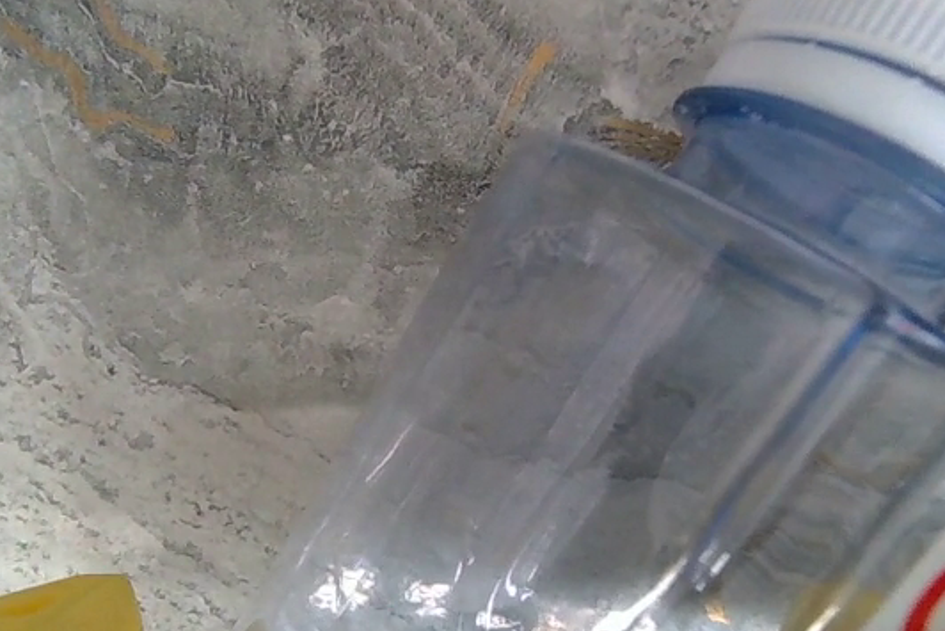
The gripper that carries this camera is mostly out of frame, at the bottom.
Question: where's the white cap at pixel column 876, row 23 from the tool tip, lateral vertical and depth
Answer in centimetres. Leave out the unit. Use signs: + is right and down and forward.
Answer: (+4.4, -7.2, +1.2)

